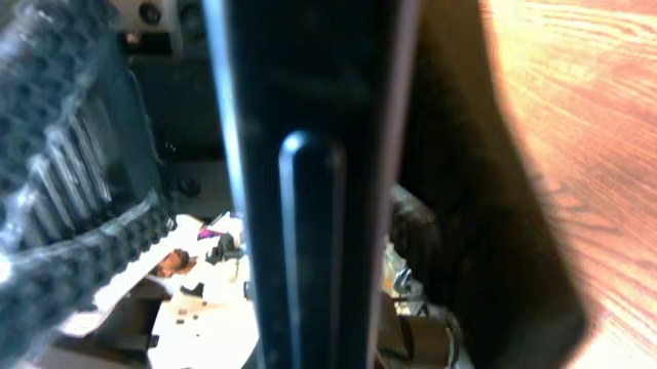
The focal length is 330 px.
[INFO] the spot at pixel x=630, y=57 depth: 12.0 inches
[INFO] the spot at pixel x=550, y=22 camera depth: 15.8 inches
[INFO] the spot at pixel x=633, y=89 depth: 11.7 inches
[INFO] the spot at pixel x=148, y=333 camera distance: 12.4 inches
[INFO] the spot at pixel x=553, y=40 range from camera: 15.4 inches
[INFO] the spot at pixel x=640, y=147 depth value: 11.1 inches
